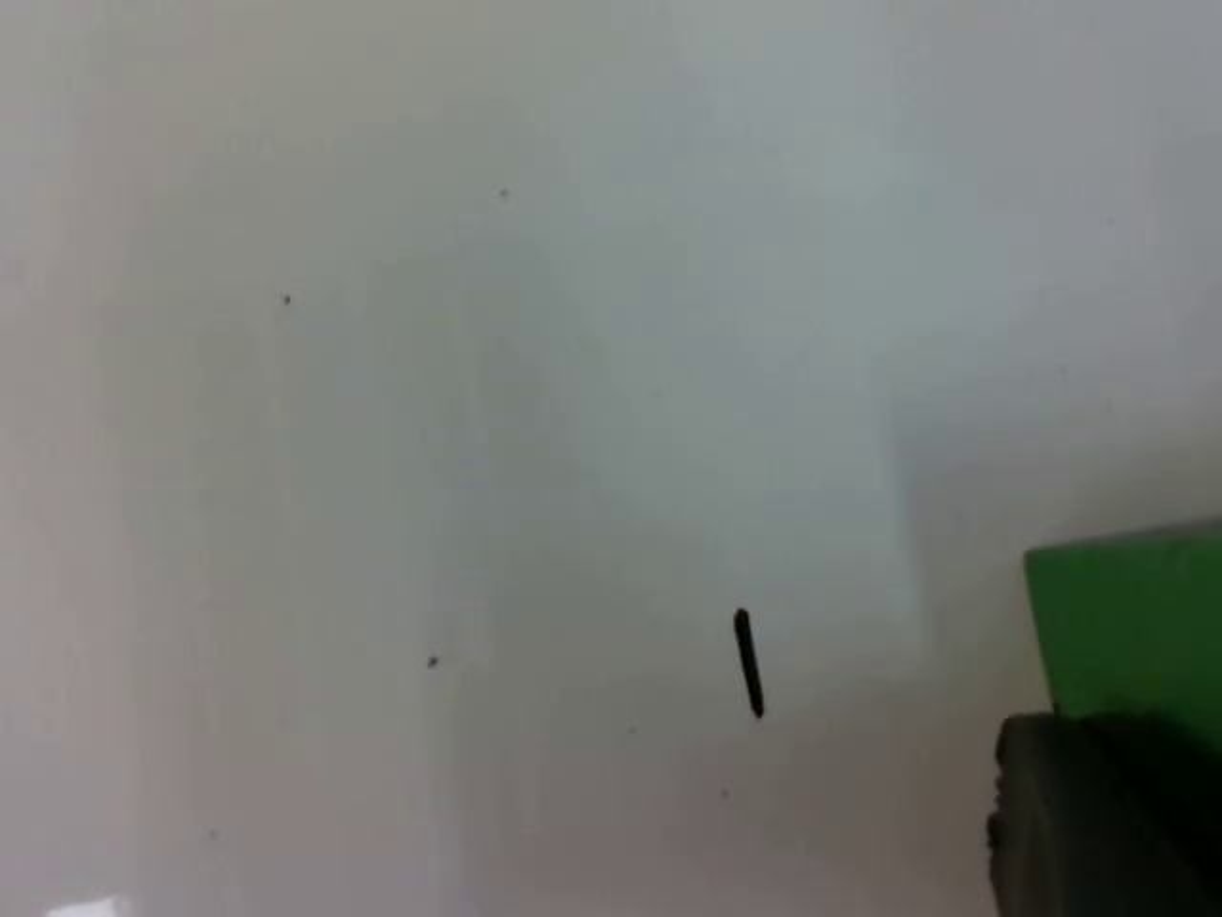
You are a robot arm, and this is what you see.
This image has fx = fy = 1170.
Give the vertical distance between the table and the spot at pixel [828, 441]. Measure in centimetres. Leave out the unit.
0.0

